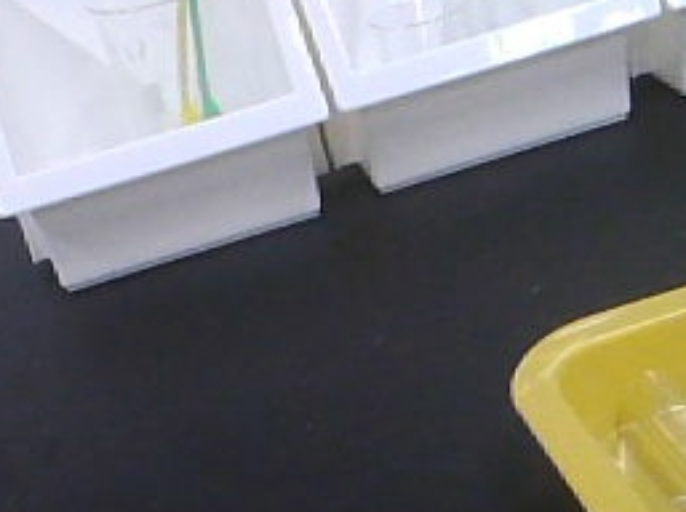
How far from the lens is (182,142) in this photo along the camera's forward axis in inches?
23.08

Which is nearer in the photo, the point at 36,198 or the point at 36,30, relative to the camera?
the point at 36,198

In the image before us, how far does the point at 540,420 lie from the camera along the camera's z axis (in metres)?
0.380

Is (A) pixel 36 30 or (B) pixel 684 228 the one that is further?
(A) pixel 36 30

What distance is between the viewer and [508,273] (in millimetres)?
537

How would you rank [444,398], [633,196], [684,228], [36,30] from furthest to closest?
[36,30]
[633,196]
[684,228]
[444,398]

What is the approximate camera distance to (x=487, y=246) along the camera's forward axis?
56.5 cm

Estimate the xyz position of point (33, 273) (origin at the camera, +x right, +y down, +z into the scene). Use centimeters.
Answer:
(-15.5, 0.9, 65.5)

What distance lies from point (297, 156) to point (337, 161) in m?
0.049

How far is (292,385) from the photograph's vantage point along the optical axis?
49.6cm

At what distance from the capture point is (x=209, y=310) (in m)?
0.570

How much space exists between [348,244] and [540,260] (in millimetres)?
99

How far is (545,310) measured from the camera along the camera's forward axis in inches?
19.81

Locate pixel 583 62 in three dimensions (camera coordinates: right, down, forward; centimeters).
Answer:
(11.2, -9.0, 62.7)

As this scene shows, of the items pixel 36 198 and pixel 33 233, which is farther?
pixel 33 233

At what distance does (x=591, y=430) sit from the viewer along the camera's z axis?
1.329 feet

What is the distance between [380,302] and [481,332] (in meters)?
0.057

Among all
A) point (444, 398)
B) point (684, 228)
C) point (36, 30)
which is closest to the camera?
point (444, 398)

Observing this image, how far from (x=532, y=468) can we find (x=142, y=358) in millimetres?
196

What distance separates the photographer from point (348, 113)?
0.601 meters

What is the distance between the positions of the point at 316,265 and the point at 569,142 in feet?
0.476

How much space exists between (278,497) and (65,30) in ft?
1.392

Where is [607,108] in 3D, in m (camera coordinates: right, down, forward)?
(0.127, -0.071, 0.645)
